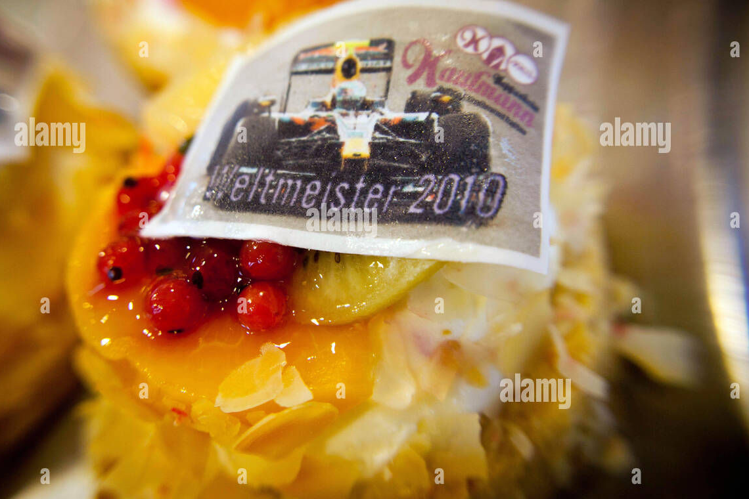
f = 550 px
Jaw opening for the red currant cluster in metres?

~0.027 meters

Let me know the length of the sliced almond flake @ (x=286, y=430). Report lengths in metres.

~0.015 meters

I'd like the distance from the camera to the sliced almond flake @ (x=286, y=430). Report lengths in metres.

~0.077 meters

